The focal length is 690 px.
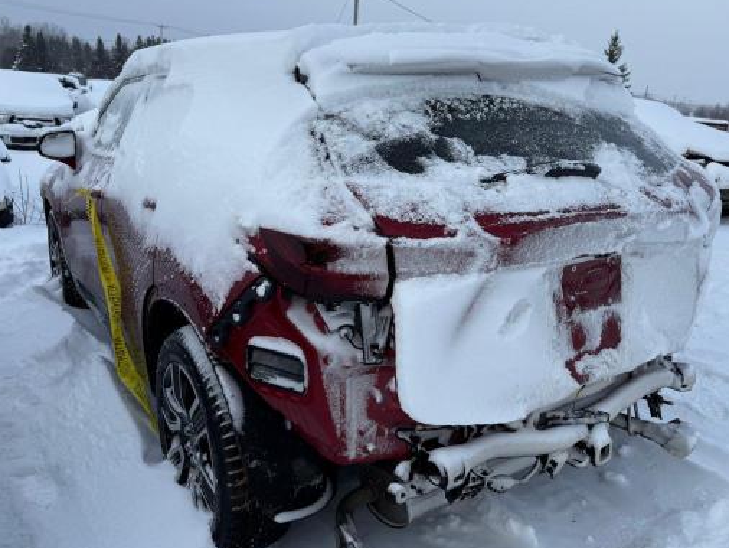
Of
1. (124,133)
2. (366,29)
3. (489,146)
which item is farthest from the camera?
(124,133)

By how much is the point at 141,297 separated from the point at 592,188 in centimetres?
184

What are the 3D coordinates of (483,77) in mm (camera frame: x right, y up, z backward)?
(424, 701, -2424)

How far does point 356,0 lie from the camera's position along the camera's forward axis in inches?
844

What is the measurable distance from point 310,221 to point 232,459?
85 cm

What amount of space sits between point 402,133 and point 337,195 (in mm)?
381

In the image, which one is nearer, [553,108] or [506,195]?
[506,195]

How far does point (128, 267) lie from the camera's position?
3.05m

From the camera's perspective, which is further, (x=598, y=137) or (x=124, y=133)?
(x=124, y=133)

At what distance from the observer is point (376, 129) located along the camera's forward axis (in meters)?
2.17

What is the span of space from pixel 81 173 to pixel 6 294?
1637mm

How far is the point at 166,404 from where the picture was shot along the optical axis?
2729 millimetres

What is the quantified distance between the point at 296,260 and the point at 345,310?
0.67 feet

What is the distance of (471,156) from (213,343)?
3.35 ft

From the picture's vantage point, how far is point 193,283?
236 centimetres

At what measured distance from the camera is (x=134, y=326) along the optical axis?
3066 mm

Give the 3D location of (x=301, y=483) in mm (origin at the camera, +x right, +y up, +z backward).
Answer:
(-200, -674, -2243)

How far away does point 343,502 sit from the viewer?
7.60 ft

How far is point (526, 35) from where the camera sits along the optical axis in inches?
119

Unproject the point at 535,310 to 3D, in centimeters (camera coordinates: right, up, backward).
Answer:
(51, -11, -202)

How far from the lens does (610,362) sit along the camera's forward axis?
7.33 ft

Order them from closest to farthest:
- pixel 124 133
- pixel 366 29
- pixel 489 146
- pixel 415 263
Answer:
pixel 415 263 < pixel 489 146 < pixel 366 29 < pixel 124 133

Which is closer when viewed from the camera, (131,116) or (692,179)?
(692,179)
